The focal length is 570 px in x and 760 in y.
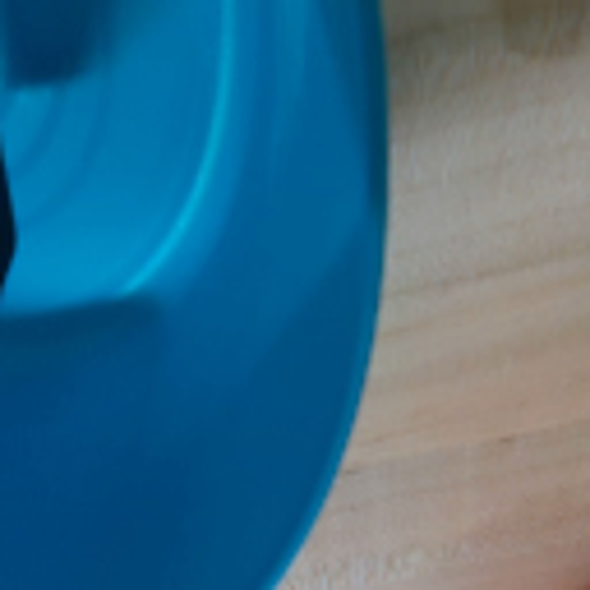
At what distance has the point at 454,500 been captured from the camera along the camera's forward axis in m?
0.114

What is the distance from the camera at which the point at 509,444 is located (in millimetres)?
111

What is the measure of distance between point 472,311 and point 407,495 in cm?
3.4

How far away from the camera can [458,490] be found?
0.113 m

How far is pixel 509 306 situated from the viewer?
0.095 metres

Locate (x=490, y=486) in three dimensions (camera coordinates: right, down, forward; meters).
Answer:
(0.039, 0.029, 0.116)

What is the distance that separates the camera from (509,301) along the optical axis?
0.309 ft

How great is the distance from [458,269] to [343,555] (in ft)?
0.182

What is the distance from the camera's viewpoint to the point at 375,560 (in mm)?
122

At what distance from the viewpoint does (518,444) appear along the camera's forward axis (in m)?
0.111

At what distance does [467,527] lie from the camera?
0.119 meters

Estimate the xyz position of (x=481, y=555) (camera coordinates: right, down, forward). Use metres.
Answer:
(0.040, 0.042, 0.124)

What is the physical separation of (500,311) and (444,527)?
0.134 feet
